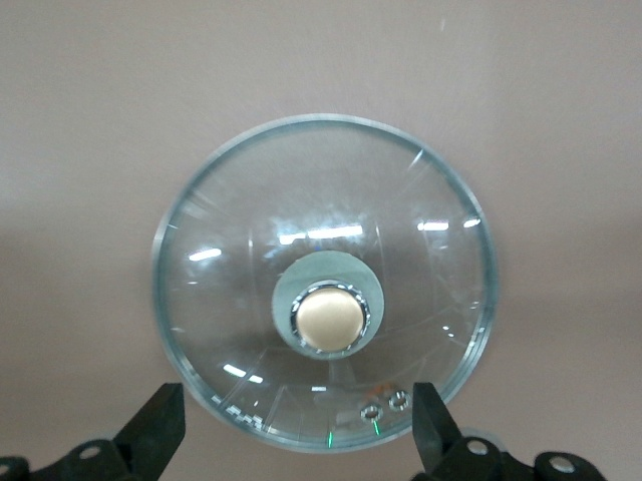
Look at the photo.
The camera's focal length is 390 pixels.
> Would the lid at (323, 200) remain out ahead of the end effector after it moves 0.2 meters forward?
nope
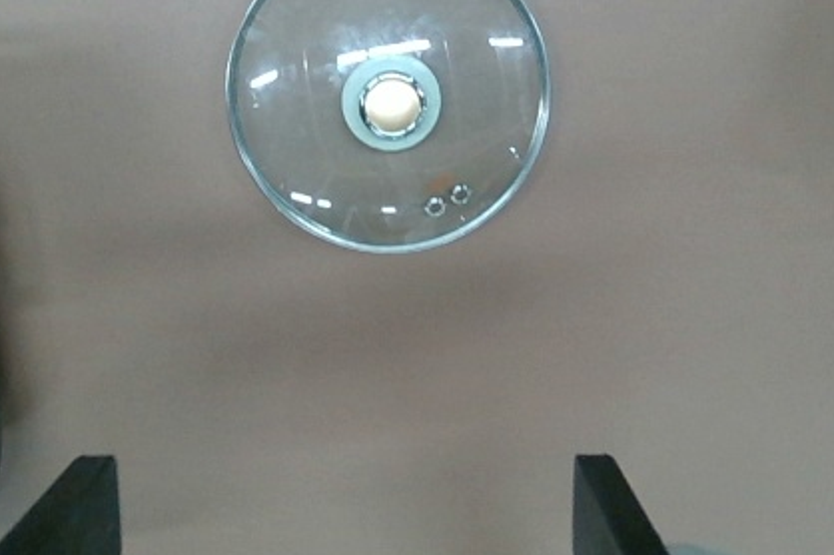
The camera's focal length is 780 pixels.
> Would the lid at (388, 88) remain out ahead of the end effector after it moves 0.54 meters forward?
nope
